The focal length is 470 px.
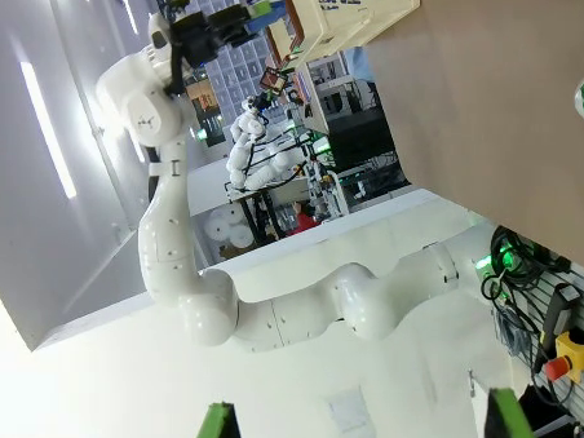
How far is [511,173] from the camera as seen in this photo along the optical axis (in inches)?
24.12

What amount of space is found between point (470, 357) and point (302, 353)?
0.88m

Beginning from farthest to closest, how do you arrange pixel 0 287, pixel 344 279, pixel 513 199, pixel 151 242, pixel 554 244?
pixel 0 287, pixel 344 279, pixel 151 242, pixel 513 199, pixel 554 244

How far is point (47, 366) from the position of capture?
6.555 ft

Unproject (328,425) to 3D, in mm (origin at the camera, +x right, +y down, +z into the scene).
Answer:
(178, 1047, 2206)

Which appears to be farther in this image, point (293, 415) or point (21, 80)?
point (21, 80)

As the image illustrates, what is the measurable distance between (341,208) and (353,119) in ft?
2.58

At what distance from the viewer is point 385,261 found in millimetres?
1971

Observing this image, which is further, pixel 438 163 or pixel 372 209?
pixel 372 209

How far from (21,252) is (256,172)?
1649 mm

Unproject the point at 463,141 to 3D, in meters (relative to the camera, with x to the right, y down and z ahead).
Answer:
(0.281, -0.132, 0.731)

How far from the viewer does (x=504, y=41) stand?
1.650ft

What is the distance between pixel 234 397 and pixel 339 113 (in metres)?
2.59

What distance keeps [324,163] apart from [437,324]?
1.30 m

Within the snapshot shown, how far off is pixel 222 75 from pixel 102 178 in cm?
373.3

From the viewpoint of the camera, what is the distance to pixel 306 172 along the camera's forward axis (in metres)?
3.23

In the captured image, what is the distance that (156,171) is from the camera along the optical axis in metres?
0.86

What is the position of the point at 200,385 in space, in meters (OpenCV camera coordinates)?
(-0.441, 0.779, 2.084)

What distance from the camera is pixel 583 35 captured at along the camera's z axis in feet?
1.18

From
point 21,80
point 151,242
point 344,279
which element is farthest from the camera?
point 21,80

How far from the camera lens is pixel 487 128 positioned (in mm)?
634

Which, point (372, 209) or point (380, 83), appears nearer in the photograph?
point (380, 83)

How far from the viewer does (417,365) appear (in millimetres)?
2179
